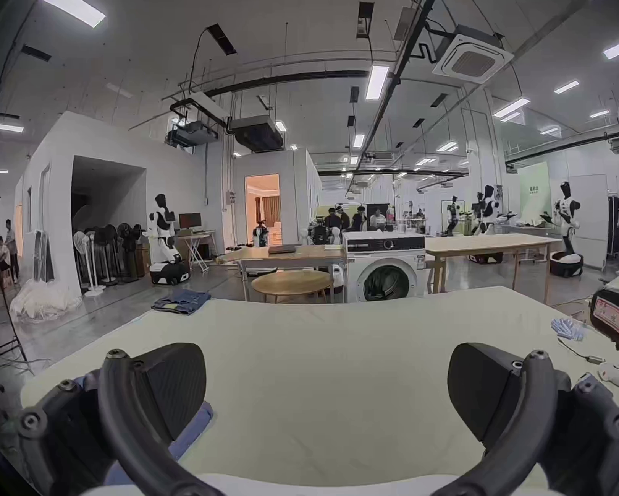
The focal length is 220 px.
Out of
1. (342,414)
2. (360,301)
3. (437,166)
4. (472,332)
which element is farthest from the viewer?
(437,166)

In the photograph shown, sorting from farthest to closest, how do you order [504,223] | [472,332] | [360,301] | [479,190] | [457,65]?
[479,190] > [504,223] > [457,65] > [360,301] > [472,332]

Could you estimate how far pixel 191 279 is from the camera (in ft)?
11.821

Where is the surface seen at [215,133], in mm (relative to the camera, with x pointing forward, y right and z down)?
(5261, -2712, -3196)

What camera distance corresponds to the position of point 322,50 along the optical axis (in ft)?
10.129

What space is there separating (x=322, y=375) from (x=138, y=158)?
5267mm

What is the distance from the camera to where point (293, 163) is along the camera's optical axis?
20.295ft

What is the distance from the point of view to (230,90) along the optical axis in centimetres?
337.6

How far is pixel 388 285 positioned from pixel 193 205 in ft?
18.739

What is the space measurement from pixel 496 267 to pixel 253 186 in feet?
22.841

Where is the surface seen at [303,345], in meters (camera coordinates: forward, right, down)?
(0.704, -0.023, 0.335)

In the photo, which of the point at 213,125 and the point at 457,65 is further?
the point at 213,125

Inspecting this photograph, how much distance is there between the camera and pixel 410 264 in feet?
4.710

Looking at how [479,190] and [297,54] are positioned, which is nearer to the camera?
[297,54]

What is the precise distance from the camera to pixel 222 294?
2.869 meters

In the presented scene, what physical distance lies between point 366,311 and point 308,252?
2.695 ft

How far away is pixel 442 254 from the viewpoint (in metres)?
1.397

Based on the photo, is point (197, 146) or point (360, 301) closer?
point (360, 301)

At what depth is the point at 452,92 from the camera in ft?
16.012

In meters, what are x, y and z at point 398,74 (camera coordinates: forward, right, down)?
(2.926, 1.590, -3.181)

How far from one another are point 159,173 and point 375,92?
16.573ft

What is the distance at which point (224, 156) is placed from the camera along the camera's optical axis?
18.841 feet

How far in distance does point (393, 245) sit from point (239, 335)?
1.128m
